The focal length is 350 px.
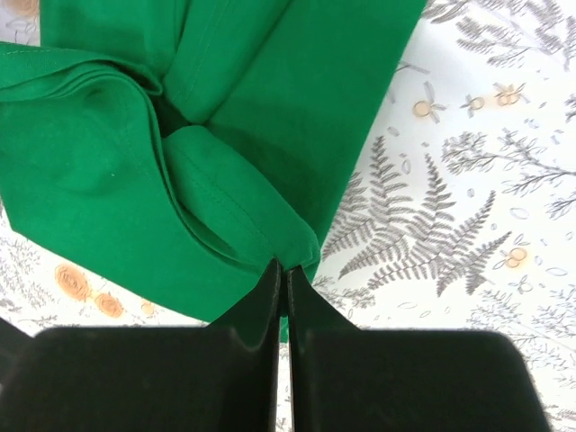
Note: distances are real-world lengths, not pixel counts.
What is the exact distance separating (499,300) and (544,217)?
0.061 m

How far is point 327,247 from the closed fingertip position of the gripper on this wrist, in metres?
0.099

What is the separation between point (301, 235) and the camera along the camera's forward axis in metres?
0.162

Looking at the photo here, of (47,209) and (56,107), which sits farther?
(47,209)

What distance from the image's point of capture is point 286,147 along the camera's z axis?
0.697 feet

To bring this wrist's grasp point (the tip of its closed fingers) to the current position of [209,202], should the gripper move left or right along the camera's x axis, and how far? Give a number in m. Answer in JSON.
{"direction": "left", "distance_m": 0.038}

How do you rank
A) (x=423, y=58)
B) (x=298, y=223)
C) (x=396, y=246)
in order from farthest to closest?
(x=396, y=246) > (x=423, y=58) > (x=298, y=223)

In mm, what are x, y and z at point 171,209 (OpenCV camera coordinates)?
(-64, -6, 193)

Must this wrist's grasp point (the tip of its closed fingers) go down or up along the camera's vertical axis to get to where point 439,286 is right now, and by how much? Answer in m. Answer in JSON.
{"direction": "down", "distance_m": 0.025}

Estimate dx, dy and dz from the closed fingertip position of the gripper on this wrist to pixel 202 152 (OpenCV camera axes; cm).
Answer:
(-4.2, -5.3, 2.8)

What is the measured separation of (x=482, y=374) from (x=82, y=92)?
211 millimetres

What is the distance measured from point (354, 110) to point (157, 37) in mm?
119

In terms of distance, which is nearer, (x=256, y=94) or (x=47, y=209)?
(x=256, y=94)

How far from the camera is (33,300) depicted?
35.5 centimetres

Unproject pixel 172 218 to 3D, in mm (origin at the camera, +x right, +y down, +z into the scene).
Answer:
(-65, -1, 198)

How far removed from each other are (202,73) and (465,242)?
0.608 ft

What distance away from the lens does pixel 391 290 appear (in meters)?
0.244

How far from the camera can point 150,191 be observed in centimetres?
19.6

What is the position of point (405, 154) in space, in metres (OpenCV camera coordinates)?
(0.068, -0.038, 0.206)

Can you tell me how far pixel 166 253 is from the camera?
0.724 ft

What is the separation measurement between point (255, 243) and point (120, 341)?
0.466 feet

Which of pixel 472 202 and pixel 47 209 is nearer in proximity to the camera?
pixel 472 202

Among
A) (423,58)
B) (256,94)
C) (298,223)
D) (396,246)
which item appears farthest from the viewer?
(396,246)

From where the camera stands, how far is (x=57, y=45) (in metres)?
0.224

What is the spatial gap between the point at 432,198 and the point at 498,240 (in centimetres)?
4.7

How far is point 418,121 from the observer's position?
0.647 ft

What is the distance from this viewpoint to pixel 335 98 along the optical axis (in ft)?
0.646
